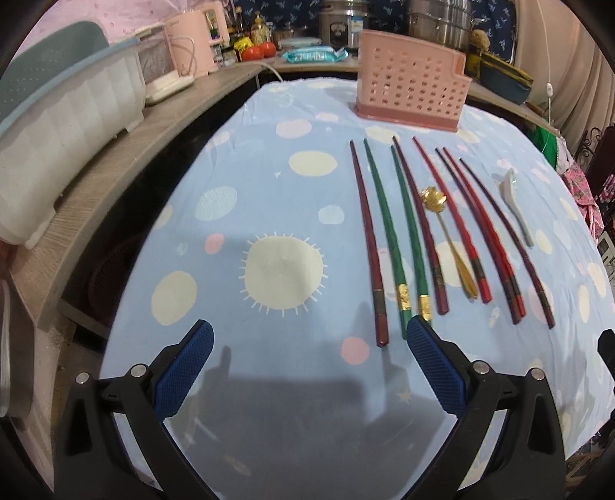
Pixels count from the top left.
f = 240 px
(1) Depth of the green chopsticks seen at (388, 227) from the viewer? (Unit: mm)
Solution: 195 millimetres
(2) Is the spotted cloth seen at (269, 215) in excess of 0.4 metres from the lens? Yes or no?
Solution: no
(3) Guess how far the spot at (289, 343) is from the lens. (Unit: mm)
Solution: 146 millimetres
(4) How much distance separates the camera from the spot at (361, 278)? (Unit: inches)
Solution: 6.7 inches
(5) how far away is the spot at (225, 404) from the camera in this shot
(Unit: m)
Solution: 0.122 metres
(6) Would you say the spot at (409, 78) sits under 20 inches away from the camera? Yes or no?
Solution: yes
